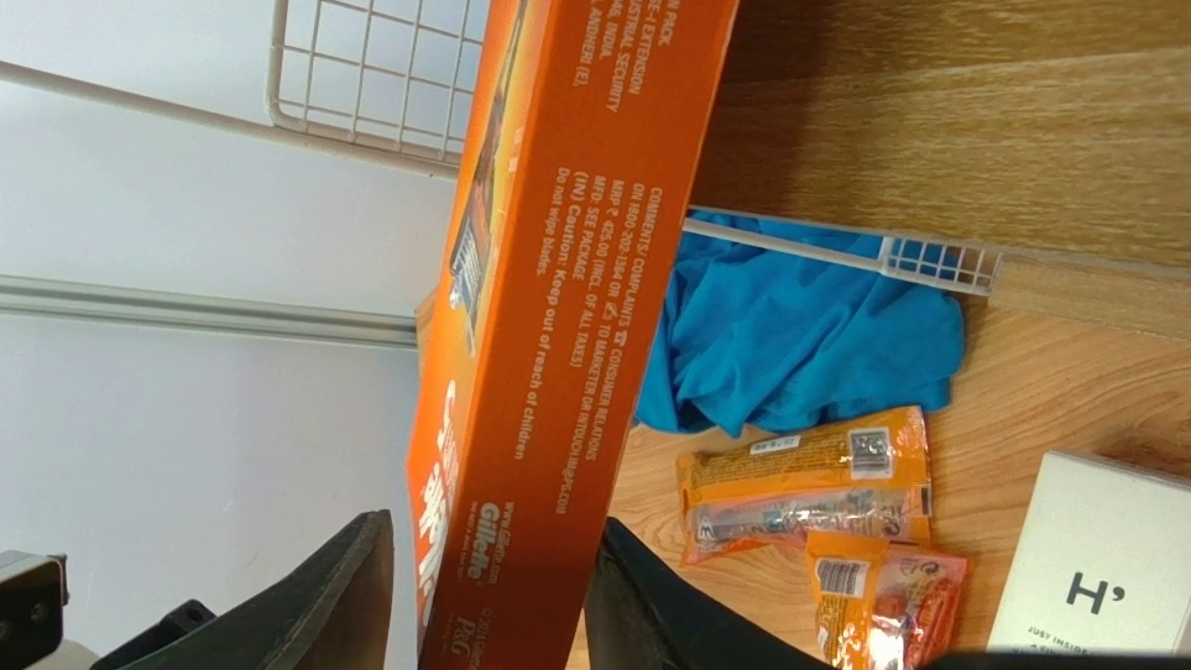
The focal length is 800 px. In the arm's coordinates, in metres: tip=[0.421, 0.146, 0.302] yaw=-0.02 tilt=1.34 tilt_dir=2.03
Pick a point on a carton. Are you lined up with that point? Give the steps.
Carton: pixel (560, 271)
Spot straight below the gripper: (1177, 533)
Error right in the picture ≈ 0.052 m (measured parallel to the ground, though from here the point appears left of the landing spot)
Error up in the picture ≈ 0.030 m
Picture right, in the arm's axes = (cos(yaw), sin(yaw)) = (cos(-0.02), sin(-0.02)) = (1.000, -0.020)
Picture up, in the arm's axes = (-sin(yaw), cos(yaw)) = (0.020, 1.000)
Move = error right × picture right + error up × picture up = 0.052 × (1.000, -0.020) + 0.030 × (0.020, 1.000) = (0.053, 0.029) m
Target = tip + move = (0.421, 0.146) + (0.053, 0.029) = (0.474, 0.175) m
Distance to move = √(0.053² + 0.029²) = 0.060 m
Lined up (within 0.02 m)? 0.060 ≥ 0.02, so no
